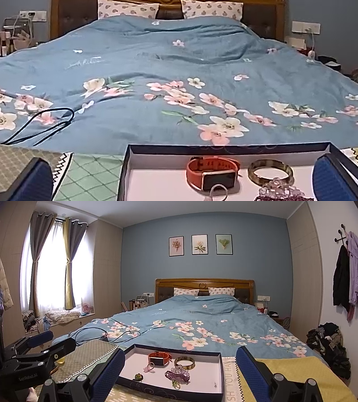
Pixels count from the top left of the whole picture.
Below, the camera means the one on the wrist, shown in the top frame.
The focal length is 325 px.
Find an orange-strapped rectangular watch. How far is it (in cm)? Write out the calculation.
Position in the image: (213, 173)
Endpoints: (186, 173), (238, 173)
Apparent size = 238 - 186 = 52 px
Physical size ≈ 6.3 cm
Depth = focal length * physical size / apparent size = 325 * 6.3 / 52 = 39.4 cm
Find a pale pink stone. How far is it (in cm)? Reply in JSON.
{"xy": [215, 199], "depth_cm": 35.5}
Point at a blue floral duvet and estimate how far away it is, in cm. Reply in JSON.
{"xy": [137, 76], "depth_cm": 103.3}
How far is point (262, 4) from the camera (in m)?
2.373
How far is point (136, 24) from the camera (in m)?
2.114
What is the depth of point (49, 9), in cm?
246.5
